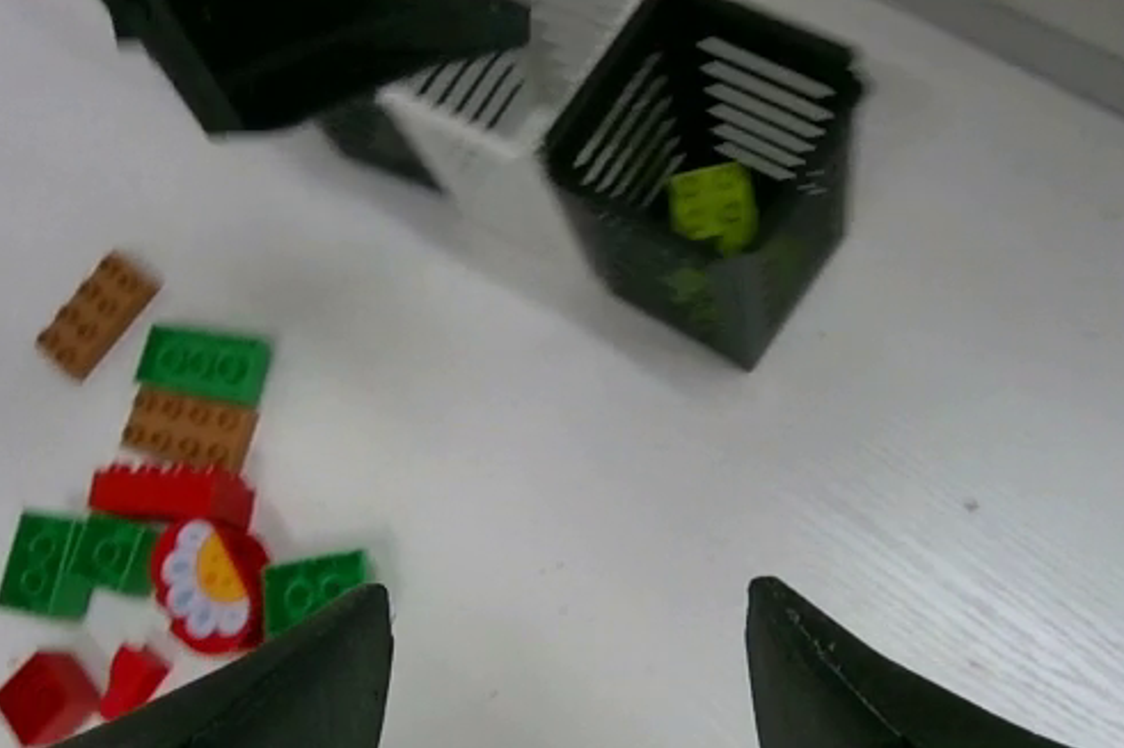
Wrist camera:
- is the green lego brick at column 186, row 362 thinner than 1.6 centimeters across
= no
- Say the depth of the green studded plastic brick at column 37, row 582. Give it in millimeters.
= 413
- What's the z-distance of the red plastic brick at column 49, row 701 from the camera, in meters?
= 0.395
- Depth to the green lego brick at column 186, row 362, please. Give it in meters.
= 0.431
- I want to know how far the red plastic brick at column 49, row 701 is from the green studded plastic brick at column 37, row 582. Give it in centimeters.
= 5.6
